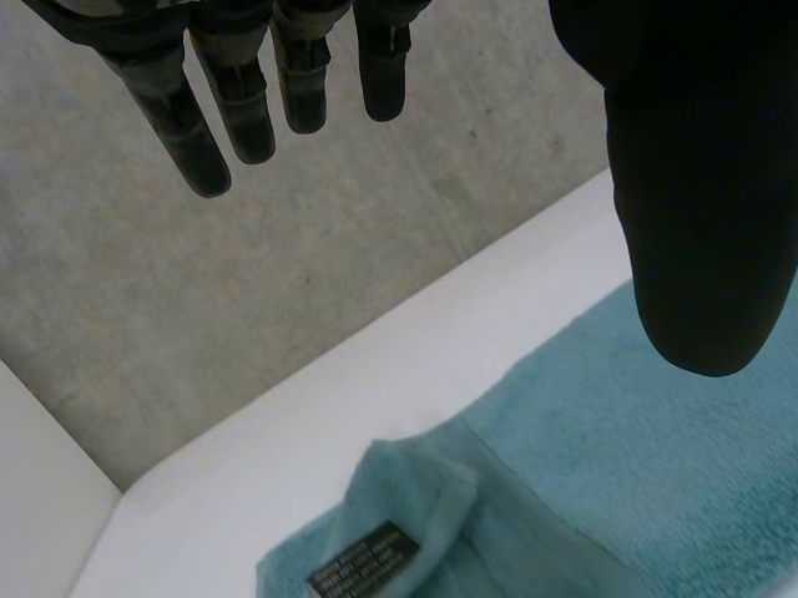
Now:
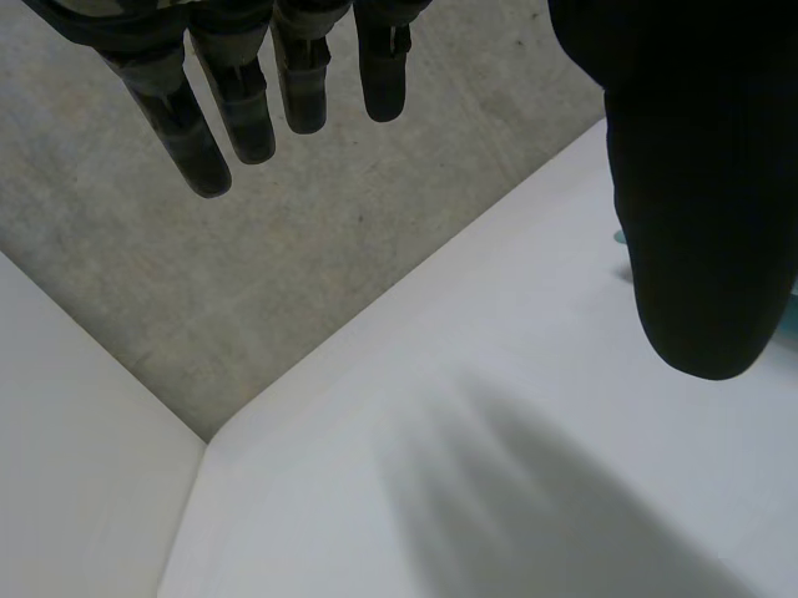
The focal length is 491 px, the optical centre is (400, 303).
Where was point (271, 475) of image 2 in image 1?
[177, 538]
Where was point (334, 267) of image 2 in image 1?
[277, 324]
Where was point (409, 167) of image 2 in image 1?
[360, 235]
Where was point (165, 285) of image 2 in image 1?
[101, 327]
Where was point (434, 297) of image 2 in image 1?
[368, 365]
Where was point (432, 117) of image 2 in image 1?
[385, 191]
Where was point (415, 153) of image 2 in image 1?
[367, 223]
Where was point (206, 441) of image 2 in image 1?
[122, 490]
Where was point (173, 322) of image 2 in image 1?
[105, 364]
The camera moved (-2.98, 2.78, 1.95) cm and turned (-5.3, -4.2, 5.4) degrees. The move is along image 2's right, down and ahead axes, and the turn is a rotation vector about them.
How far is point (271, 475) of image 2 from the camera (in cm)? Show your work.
Same point in image 1: (177, 538)
Lens distortion: small
Corrected for the turn = (177, 538) rotated by (5.3, 4.2, -5.4) degrees = (246, 496)
Shift in x = 246 − 271 = -25 px
Pixels from centre = 246 − 400 = -154 px
Depth = (focal length × move right − pixels from centre × move ahead) / shift = (491 × (-2.98) − (-154) × 1.95) / (-25) = (-1463.18 − (-300.3)) / (-25) = -1162.88 / (-25) = 46.5 cm
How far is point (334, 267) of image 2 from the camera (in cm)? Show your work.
Same point in image 1: (277, 324)
Lens distortion: small
Corrected for the turn = (277, 324) rotated by (5.3, 4.2, -5.4) degrees = (315, 288)
Shift in y = 288 − 267 = 21 px
Pixels from centre = 288 − 303 = -15 px
Depth = (focal length × move down − pixels from centre × move ahead) / shift = (491 × 2.78 − (-15) × 1.95) / 21 = (1364.98 − (-29.25)) / 21 = 1394.23 / 21 = 66.4 cm
